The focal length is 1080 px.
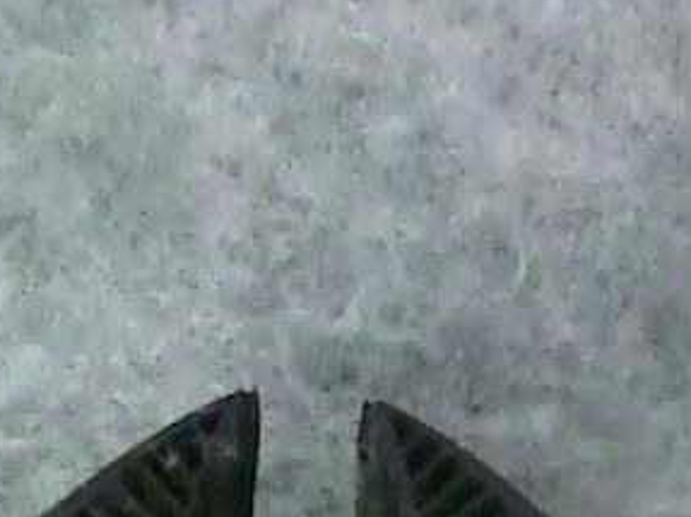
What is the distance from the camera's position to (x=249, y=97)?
0.140 m

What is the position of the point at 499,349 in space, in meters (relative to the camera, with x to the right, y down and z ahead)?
(0.020, 0.012, 0.138)

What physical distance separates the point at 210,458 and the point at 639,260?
62mm

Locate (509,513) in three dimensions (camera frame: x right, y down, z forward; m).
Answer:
(0.016, 0.026, 0.109)

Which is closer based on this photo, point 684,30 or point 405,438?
point 405,438

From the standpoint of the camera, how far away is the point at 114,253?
13.6 cm

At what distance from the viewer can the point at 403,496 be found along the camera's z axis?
112 millimetres

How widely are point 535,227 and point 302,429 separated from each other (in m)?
0.039

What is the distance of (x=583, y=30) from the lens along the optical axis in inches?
5.57

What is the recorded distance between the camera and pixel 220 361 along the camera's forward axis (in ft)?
0.447

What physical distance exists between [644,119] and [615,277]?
0.070 ft

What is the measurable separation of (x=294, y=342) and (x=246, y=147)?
25mm

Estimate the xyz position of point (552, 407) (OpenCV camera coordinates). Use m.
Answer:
(0.026, 0.019, 0.137)

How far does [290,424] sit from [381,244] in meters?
0.026

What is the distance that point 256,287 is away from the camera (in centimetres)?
13.7

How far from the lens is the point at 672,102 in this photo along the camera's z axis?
14.1cm

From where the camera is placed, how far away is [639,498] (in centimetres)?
13.6

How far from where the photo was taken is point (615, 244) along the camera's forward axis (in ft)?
0.457

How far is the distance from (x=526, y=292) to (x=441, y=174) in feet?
0.061
